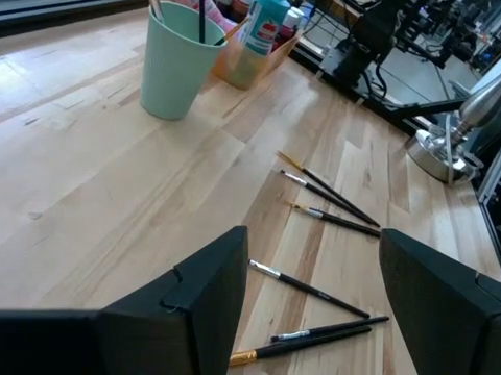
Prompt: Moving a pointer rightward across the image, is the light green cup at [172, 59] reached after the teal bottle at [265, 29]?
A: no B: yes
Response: A

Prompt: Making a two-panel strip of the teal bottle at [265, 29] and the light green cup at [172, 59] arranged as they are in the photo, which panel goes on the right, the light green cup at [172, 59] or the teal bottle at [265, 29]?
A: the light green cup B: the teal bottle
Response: B

